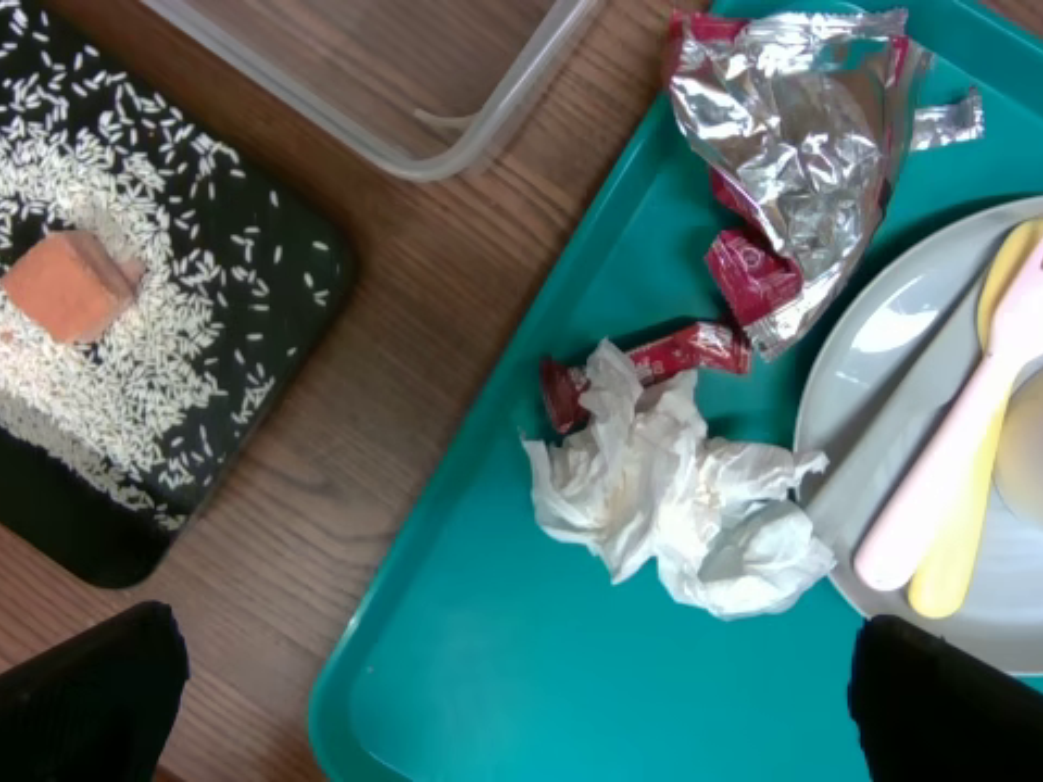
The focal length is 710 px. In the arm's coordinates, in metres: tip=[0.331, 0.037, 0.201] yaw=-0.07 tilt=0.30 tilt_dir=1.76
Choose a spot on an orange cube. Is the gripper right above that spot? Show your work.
Orange cube: at (70, 289)
Where the gripper would land: (553, 402)
Error right in the image ≈ -0.196 m
Error up in the image ≈ 0.040 m
Image right, in the arm's axes = (cos(yaw), sin(yaw)) = (cos(-0.07), sin(-0.07)) = (0.998, -0.070)
Image up, in the arm's axes = (-sin(yaw), cos(yaw)) = (0.070, 0.998)
Move = error right × image right + error up × image up = -0.196 × (0.998, -0.070) + 0.040 × (0.070, 0.998) = (-0.193, 0.054) m
Target = tip + move = (0.331, 0.037) + (-0.193, 0.054) = (0.138, 0.091) m
Distance to move = √((-0.193)² + 0.054²) = 0.200 m
Lined up (within 0.02 m)? 0.200 ≥ 0.02, so no
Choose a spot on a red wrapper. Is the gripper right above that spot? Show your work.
Red wrapper: at (757, 279)
Where the gripper would land: (553, 402)
Error right in the image ≈ 0.070 m
Error up in the image ≈ 0.048 m
Image right, in the arm's axes = (cos(yaw), sin(yaw)) = (cos(-0.07), sin(-0.07)) = (0.998, -0.070)
Image up, in the arm's axes = (-sin(yaw), cos(yaw)) = (0.070, 0.998)
Move = error right × image right + error up × image up = 0.070 × (0.998, -0.070) + 0.048 × (0.070, 0.998) = (0.073, 0.043) m
Target = tip + move = (0.331, 0.037) + (0.073, 0.043) = (0.404, 0.080) m
Distance to move = √(0.073² + 0.043²) = 0.085 m
Lined up (within 0.02 m)? 0.085 ≥ 0.02, so no
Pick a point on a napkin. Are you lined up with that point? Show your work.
Napkin: at (650, 492)
Where the gripper would land: (553, 402)
Error right in the image ≈ 0.036 m
Error up in the image ≈ -0.027 m
Image right, in the arm's axes = (cos(yaw), sin(yaw)) = (cos(-0.07), sin(-0.07)) = (0.998, -0.070)
Image up, in the arm's axes = (-sin(yaw), cos(yaw)) = (0.070, 0.998)
Move = error right × image right + error up × image up = 0.036 × (0.998, -0.070) + (-0.027) × (0.070, 0.998) = (0.034, -0.029) m
Target = tip + move = (0.331, 0.037) + (0.034, -0.029) = (0.365, 0.008) m
Distance to move = √(0.034² + (-0.029)²) = 0.045 m
Lined up (within 0.02 m)? 0.045 ≥ 0.02, so no
